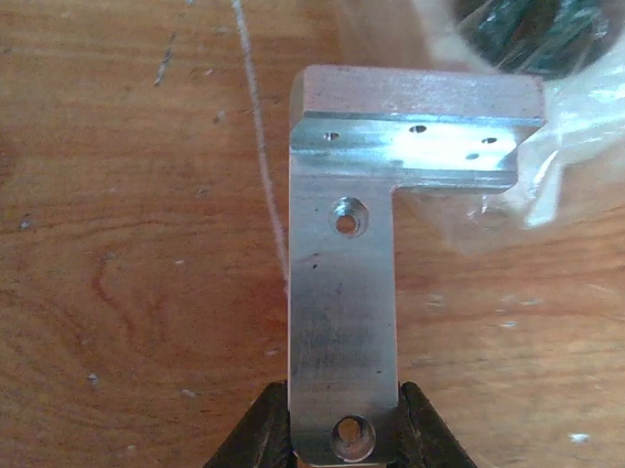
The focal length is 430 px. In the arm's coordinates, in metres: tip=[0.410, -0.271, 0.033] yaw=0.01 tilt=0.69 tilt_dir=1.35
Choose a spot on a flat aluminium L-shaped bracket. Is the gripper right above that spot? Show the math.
Flat aluminium L-shaped bracket: at (361, 280)
Spot straight below the gripper: (343, 402)
Offset right in the picture ≈ 0.000 m
Offset up in the picture ≈ 0.025 m
Picture right, in the arm's axes = (cos(yaw), sin(yaw)) = (cos(0.01), sin(0.01)) = (1.000, 0.010)
Picture up, in the arm's axes = (-sin(yaw), cos(yaw)) = (-0.010, 1.000)
Move = offset right × picture right + offset up × picture up = 0.000 × (1.000, 0.010) + 0.025 × (-0.010, 1.000) = (0.000, 0.025) m
Goal = tip + move = (0.410, -0.271) + (0.000, 0.025) = (0.410, -0.246) m
Distance to move = √(0.000² + 0.025²) = 0.025 m
Lined up (within 0.02 m)? 0.025 ≥ 0.02, so no
